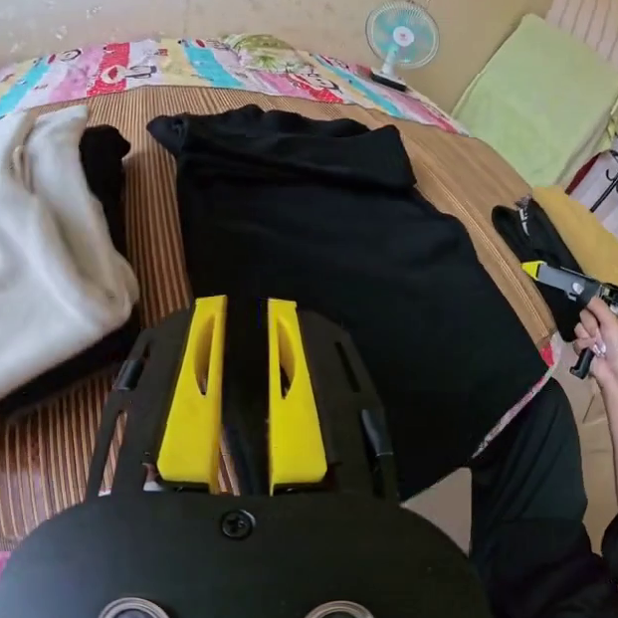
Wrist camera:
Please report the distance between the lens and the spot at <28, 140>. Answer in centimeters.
About 13.5 centimeters.
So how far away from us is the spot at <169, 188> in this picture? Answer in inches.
Approximately 12.8 inches.
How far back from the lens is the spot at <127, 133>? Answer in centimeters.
I'd say 36.8 centimeters.
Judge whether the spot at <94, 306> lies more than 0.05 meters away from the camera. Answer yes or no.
Yes
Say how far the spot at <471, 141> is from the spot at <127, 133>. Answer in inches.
Roughly 50.8 inches.
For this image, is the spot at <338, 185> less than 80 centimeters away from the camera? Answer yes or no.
Yes
